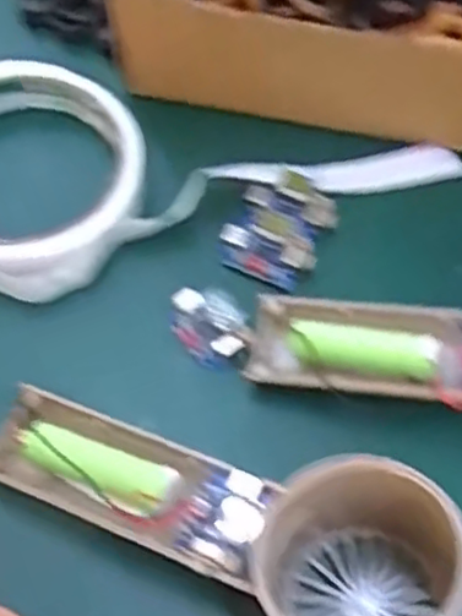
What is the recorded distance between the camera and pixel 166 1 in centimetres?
31.2

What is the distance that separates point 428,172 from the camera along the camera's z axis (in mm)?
343

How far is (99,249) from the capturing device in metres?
0.311

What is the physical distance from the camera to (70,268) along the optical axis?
30.2cm

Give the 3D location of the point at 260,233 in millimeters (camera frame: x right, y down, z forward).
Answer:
(12, -27, 316)

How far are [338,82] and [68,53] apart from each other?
4.81 inches

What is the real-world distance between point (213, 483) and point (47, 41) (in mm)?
229

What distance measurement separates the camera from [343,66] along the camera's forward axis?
12.90 inches

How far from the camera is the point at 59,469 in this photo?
26.0cm

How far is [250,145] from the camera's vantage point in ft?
1.129

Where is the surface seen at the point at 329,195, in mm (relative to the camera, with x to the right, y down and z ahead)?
(40, -44, 330)

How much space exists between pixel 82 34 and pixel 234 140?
0.083 m

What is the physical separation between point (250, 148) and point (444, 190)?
82mm

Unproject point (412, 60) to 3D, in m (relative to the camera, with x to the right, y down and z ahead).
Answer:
(0.072, -0.094, 0.325)

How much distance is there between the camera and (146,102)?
361 mm

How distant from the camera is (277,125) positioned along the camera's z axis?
350mm

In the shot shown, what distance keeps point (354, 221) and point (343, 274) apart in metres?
0.026
